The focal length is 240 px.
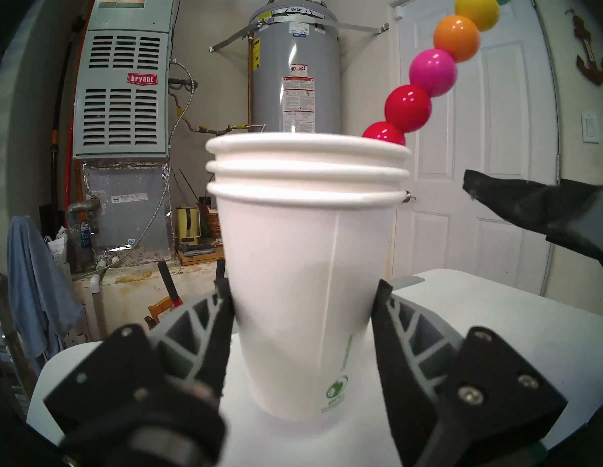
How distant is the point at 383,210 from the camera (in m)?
0.07

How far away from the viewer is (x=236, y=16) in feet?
5.21

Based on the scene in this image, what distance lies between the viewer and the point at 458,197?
1.12 m

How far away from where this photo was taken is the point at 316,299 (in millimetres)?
76

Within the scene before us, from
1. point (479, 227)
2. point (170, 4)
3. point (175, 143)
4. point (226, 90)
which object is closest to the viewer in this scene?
point (170, 4)

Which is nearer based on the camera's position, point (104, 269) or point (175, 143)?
point (104, 269)

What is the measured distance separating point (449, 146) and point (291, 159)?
53.98 inches

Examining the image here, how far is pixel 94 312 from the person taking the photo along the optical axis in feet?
2.73

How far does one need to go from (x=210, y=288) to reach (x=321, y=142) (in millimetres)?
1127

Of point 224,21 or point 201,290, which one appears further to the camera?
point 224,21

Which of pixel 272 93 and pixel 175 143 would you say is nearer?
pixel 272 93

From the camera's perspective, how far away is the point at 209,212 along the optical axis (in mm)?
1348

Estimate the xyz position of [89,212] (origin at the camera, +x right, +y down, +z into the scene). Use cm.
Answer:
(-90.5, -8.6, 91.4)

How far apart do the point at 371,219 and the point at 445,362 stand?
0.05 metres

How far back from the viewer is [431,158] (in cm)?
122.3

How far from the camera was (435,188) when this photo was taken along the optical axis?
122.4cm

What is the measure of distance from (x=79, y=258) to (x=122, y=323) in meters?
0.33

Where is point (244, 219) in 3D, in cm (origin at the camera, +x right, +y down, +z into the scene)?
(-1.7, -0.4, 7.2)

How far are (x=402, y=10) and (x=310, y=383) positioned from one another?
1.86m

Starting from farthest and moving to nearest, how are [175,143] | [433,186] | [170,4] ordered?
[175,143]
[433,186]
[170,4]

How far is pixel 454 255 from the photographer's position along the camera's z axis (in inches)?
46.31

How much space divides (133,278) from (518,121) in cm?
172.4

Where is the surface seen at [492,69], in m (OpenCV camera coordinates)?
(0.868, -0.745, 0.874)
